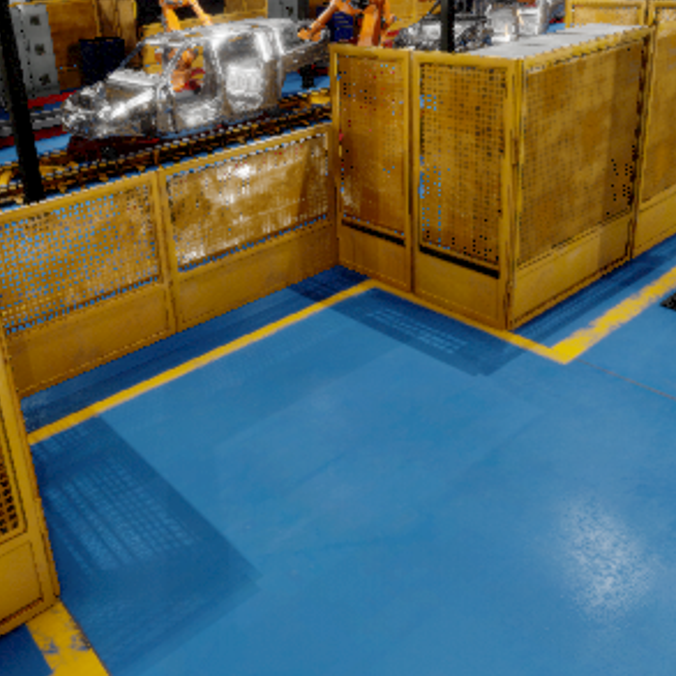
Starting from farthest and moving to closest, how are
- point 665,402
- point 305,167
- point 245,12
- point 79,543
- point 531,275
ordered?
point 245,12 > point 305,167 > point 531,275 > point 665,402 > point 79,543

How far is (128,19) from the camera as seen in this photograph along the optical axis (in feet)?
53.9

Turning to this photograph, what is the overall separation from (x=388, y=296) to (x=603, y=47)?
281 centimetres

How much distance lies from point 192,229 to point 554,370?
311 cm

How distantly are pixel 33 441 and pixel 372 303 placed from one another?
3.18 meters

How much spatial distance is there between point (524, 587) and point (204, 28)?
10926mm

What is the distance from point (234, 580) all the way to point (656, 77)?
5.72 meters

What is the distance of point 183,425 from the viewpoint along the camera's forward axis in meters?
5.38

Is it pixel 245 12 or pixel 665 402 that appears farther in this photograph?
pixel 245 12

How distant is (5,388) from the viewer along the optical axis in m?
3.39

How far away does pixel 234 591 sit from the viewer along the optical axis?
13.6 feet

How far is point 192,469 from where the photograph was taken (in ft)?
16.3

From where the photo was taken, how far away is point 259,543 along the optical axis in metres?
4.44

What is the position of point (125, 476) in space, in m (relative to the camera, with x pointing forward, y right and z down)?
(4.92, -1.41, 0.87)

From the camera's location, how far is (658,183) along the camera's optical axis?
24.9 ft

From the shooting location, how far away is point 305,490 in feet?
15.8

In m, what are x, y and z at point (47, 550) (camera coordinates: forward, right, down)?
(3.92, -1.53, 1.07)

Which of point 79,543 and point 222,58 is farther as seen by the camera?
point 222,58

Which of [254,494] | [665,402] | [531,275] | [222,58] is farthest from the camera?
[222,58]

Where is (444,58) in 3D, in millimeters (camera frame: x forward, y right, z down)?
(5727, 834, -2244)

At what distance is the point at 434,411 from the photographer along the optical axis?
5.50m

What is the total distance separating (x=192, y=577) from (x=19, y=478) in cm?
113

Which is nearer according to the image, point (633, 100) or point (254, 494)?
point (254, 494)
